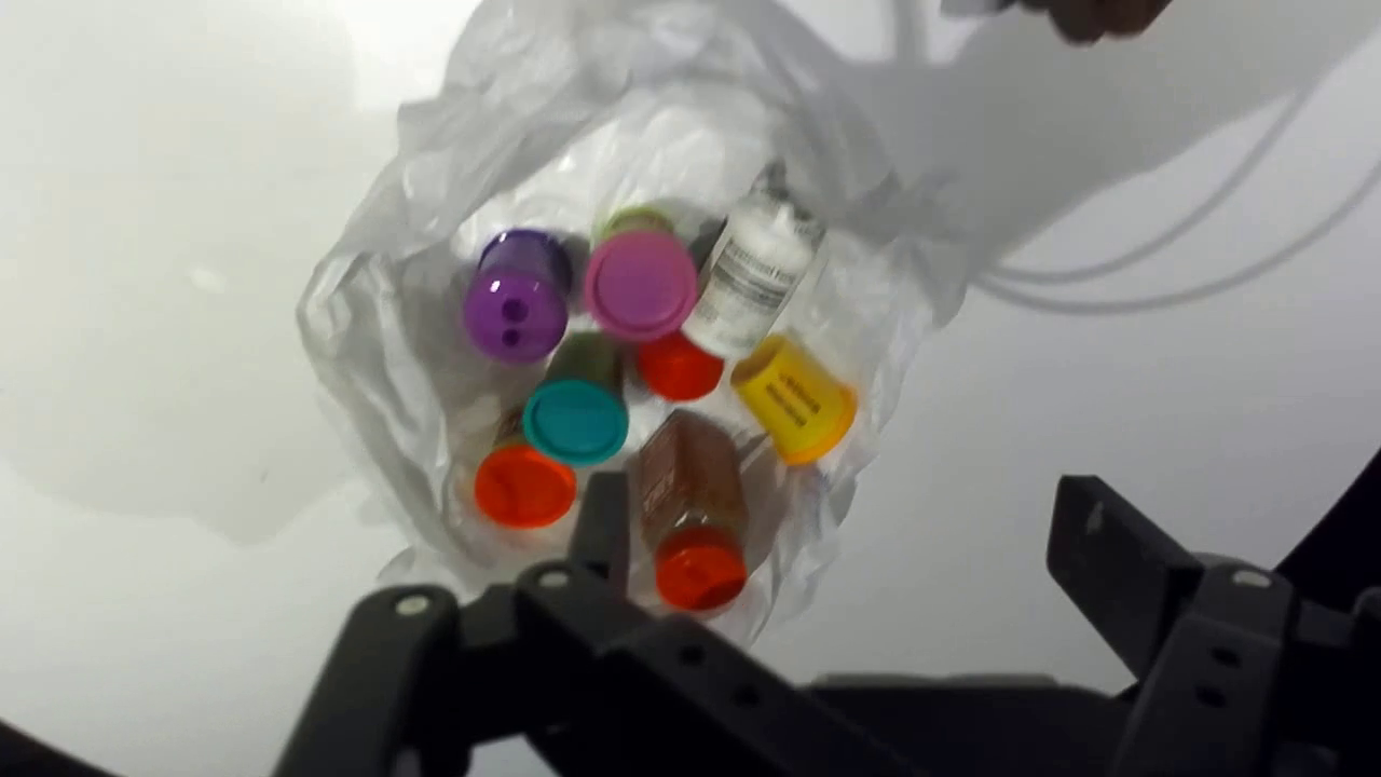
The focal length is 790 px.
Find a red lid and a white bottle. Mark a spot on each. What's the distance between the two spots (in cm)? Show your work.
Red lid: pixel (680, 366), depth ~ 39.4 cm
White bottle: pixel (752, 274), depth ~ 36.2 cm
Gap in the image plane ~ 5.3 cm
Depth gap = 39.4 - 36.2 = 3.2 cm
Straight-line distance = sqrt(gap in the image plane**2 + depth gap**2) = sqrt(5.3**2 + 3.2**2) = 6.2 cm
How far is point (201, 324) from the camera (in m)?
0.407
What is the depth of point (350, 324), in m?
0.309
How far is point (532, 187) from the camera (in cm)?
37.6
